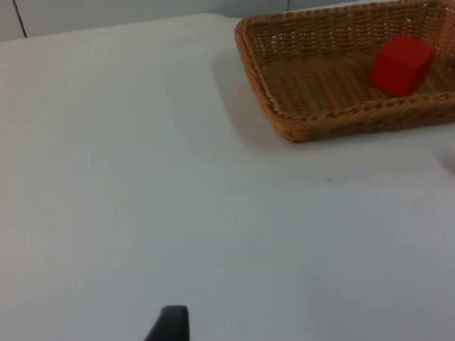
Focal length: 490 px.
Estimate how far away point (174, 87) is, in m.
0.64
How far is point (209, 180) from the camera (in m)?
0.53
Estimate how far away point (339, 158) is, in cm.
55.2
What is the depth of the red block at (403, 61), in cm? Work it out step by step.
True span ≈ 6.8 cm
Endpoints: (388, 93), (414, 39)
Apparent span = sqrt((414 - 388)^2 + (93 - 39)^2) = 60 px
Distance = focal length * true span / apparent span = 490 * 6.8 / 60 = 55.5 cm
